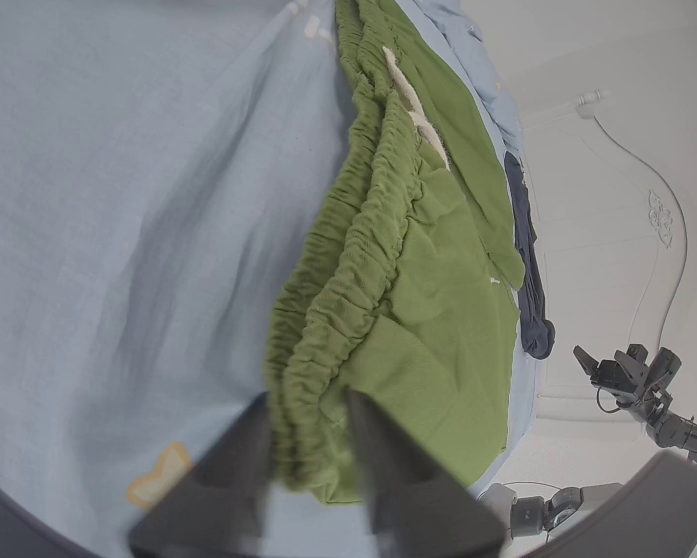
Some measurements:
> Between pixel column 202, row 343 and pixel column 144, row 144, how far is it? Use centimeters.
about 6.8 centimeters
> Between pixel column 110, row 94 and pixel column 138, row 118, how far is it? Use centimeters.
about 1.4 centimeters
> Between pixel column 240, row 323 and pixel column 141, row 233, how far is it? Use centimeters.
about 4.4 centimeters
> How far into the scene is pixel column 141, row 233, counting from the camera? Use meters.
about 0.059 meters
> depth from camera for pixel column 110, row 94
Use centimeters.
about 4.7 centimeters
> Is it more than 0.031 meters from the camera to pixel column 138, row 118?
yep
